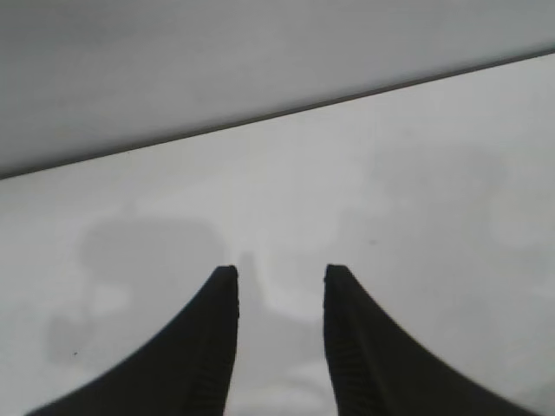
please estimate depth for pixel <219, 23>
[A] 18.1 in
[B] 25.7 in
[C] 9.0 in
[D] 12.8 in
C
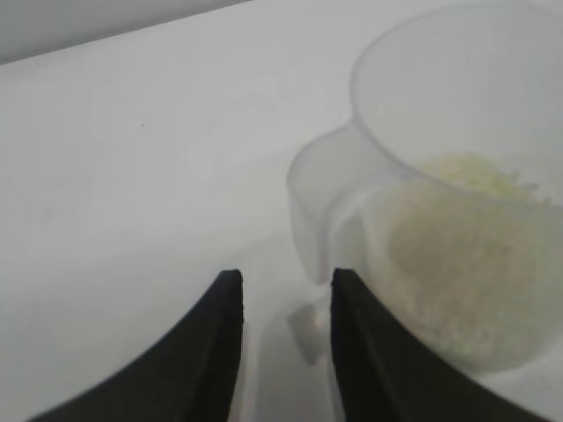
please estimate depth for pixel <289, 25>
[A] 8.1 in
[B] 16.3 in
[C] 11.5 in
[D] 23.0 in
C
